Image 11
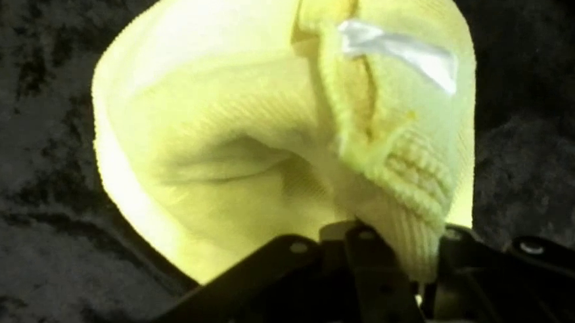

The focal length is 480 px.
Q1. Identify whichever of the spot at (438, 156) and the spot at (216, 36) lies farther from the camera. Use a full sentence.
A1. Between the spot at (216, 36) and the spot at (438, 156), the one that lies farther from the camera is the spot at (216, 36).

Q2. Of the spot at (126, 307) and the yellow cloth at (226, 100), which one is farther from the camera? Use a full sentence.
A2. Depth comparison of the yellow cloth at (226, 100) and the spot at (126, 307): the farther is the spot at (126, 307).

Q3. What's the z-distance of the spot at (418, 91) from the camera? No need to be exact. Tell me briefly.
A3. The spot at (418, 91) sits 0.14 m from the camera.

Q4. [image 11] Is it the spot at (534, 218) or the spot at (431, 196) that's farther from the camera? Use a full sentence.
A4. Checking the spot at (534, 218) against the spot at (431, 196), the farther from the camera turns out to be the spot at (534, 218).

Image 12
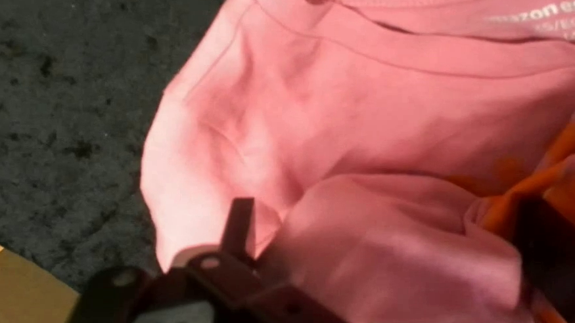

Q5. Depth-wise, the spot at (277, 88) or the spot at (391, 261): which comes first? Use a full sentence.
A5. Of the two, the spot at (277, 88) and the spot at (391, 261), the one nearest the camera is the spot at (391, 261).

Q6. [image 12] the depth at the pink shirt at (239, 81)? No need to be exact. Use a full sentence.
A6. The distance from the camera to the pink shirt at (239, 81) is 0.16 m.

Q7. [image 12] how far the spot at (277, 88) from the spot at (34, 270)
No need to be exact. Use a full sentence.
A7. The spot at (277, 88) and the spot at (34, 270) are 0.65 m apart.

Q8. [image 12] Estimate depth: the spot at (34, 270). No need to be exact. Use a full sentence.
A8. Relative to the camera, the spot at (34, 270) sits at a depth of 0.68 m.

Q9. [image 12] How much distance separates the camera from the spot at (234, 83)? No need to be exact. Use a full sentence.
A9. Seen from the camera, the spot at (234, 83) lies at a depth of 0.16 m.

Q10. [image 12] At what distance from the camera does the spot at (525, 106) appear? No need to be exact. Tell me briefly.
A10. The spot at (525, 106) sits 0.15 m from the camera.

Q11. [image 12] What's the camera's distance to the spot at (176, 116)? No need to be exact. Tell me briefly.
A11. The depth at the spot at (176, 116) is 0.17 m.

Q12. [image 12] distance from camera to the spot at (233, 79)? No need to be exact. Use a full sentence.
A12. The distance between the lens and the spot at (233, 79) is 0.16 m.

